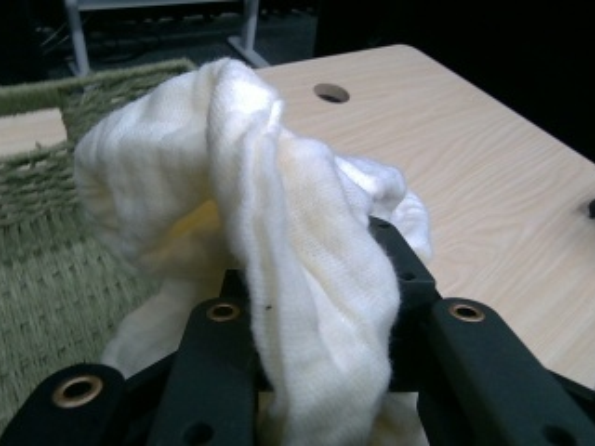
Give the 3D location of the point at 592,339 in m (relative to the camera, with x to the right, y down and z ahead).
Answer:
(0.252, 0.100, 0.351)

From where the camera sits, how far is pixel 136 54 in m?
1.739

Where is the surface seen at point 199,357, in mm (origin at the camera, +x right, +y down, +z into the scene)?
(-16, 22, 64)

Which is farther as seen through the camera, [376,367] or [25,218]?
[25,218]

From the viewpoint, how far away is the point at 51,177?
11.62 inches

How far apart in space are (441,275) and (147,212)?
0.322 metres

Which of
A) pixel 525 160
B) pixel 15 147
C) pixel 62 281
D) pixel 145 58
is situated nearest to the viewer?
pixel 62 281

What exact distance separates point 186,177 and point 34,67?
1.478 m

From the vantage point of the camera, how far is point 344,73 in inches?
23.10

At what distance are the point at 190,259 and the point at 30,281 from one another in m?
0.242

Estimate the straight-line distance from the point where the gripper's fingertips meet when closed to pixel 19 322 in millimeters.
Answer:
248

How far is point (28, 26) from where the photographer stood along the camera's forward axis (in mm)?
1138

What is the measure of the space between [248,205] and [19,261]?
294 millimetres

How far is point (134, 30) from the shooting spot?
6.129 ft

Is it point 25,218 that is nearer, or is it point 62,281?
point 62,281

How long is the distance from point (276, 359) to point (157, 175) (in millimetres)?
47

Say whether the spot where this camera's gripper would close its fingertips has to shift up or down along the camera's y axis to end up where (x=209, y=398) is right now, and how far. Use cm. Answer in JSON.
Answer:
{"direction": "down", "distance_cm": 1.7}

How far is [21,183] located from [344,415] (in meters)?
0.306

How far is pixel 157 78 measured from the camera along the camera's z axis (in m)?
0.290

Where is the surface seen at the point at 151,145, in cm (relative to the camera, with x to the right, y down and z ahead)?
(-3.1, -1.6, 8.4)

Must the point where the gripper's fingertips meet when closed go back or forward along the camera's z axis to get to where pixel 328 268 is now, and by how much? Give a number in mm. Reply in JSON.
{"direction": "back", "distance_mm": 40}

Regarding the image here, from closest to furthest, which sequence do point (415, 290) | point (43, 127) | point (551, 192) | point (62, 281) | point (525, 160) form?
point (415, 290) < point (62, 281) < point (43, 127) < point (551, 192) < point (525, 160)

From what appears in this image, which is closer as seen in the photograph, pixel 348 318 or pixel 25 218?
pixel 348 318

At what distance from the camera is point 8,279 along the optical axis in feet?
0.909

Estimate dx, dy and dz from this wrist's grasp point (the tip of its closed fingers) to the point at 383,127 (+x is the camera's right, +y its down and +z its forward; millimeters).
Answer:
(102, -128, 397)

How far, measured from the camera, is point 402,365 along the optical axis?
3.32 inches

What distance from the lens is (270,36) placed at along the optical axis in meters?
2.086
